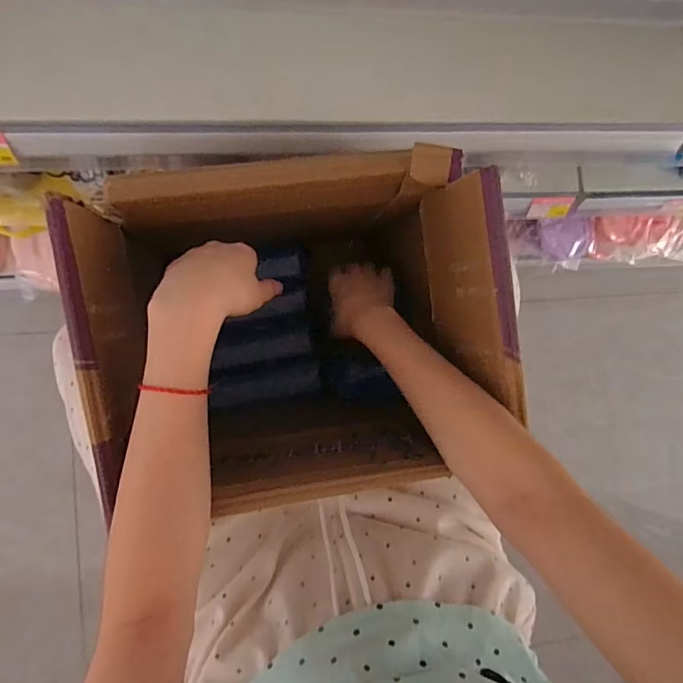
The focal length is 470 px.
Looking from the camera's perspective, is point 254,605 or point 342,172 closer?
point 342,172

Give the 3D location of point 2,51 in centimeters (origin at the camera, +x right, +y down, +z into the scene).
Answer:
(-32.6, -27.9, 44.8)

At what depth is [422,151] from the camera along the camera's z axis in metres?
0.376

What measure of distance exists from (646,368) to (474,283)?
3.753ft

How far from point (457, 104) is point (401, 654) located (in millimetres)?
690

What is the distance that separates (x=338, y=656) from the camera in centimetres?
35.9

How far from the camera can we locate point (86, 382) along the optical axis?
29.7 centimetres

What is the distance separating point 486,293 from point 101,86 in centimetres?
47.6

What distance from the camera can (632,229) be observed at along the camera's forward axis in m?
0.919

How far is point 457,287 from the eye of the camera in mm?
390

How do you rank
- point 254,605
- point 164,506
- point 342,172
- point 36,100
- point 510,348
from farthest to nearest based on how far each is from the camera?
point 36,100 → point 254,605 → point 342,172 → point 510,348 → point 164,506

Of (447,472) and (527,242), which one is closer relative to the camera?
(447,472)

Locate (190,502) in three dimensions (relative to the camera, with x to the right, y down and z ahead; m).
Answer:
(-0.095, 0.102, 0.294)

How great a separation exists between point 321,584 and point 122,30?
59.9 cm

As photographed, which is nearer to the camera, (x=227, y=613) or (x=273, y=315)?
(x=227, y=613)

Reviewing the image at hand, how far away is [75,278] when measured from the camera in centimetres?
29.8

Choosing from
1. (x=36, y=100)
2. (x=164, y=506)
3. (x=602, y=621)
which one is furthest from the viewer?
(x=36, y=100)

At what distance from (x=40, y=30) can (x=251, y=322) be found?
14.31 inches

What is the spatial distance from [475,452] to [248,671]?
268mm

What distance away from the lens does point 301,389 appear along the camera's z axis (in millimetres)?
624

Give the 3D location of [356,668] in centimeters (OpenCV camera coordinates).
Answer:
(1.1, 24.4, 34.9)

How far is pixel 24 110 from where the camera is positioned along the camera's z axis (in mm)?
489

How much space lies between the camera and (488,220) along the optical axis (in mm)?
339
